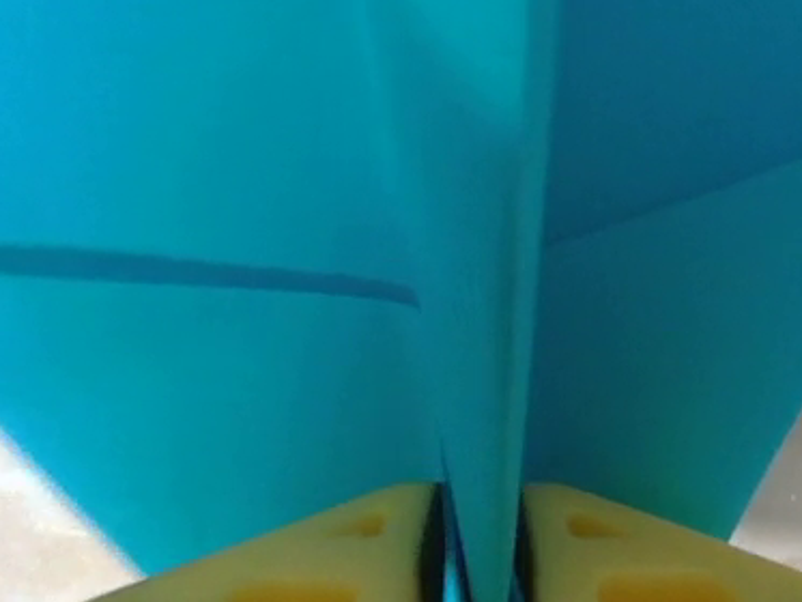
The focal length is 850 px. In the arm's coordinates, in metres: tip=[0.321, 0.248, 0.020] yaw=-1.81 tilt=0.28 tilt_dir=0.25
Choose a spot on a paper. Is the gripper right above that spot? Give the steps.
Paper: at (413, 80)
Spot straight below the gripper: (479, 522)
Error right in the image ≈ -0.008 m
Error up in the image ≈ 0.047 m
Image right, in the arm's axes = (cos(yaw), sin(yaw)) = (cos(-1.81), sin(-1.81)) = (-0.237, -0.972)
Image up, in the arm's axes = (-sin(yaw), cos(yaw)) = (0.972, -0.237)
Move = error right × image right + error up × image up = -0.008 × (-0.237, -0.972) + 0.047 × (0.972, -0.237) = (0.048, -0.003) m
Target = tip + move = (0.321, 0.248) + (0.048, -0.003) = (0.369, 0.245) m
Length of the move = √(0.048² + (-0.003)²) = 0.048 m
Lined up (within 0.02 m)? 0.048 ≥ 0.02, so no
